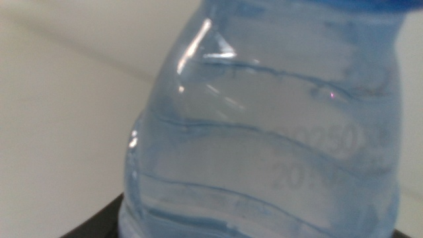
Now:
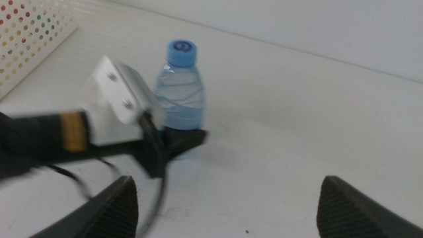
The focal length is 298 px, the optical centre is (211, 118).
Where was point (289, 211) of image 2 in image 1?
out of view
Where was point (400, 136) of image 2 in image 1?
out of view
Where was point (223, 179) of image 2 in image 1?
out of view
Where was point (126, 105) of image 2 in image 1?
moved
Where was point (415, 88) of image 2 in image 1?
out of view
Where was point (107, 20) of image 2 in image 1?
[19, 43]
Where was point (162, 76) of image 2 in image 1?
moved
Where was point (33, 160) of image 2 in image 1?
moved
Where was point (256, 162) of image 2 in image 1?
out of view
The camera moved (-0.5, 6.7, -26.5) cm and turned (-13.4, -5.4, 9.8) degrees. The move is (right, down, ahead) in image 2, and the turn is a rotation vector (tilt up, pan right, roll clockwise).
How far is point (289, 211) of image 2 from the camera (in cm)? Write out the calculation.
In image 1: out of view, so can't triangulate
Estimated depth ≈ 38.6 cm
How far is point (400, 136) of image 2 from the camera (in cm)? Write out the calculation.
In image 1: out of view, so can't triangulate
Estimated depth ≈ 44.9 cm
